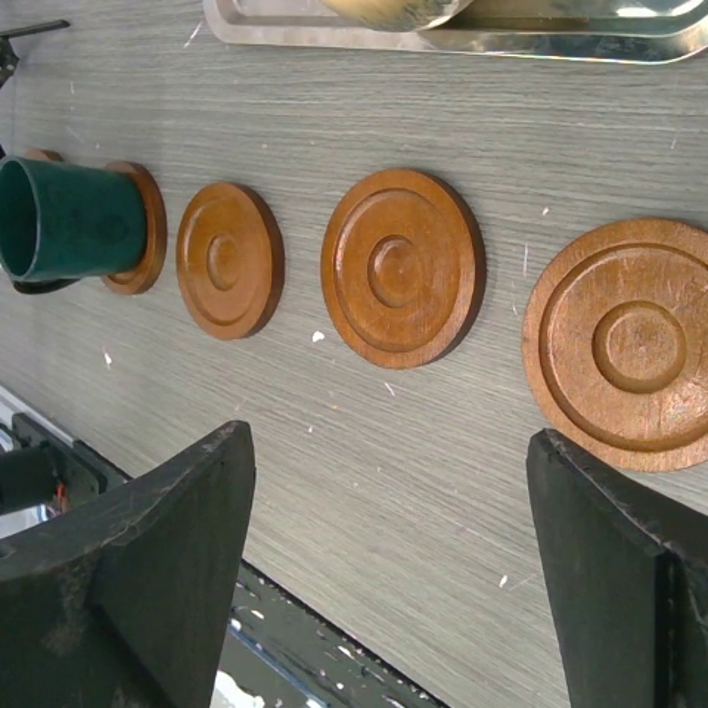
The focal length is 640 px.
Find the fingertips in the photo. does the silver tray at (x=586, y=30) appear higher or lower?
higher
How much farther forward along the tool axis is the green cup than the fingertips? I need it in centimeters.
30.0
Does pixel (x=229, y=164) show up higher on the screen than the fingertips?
yes
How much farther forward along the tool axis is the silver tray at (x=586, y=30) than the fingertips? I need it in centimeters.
20.8
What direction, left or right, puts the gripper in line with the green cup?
left
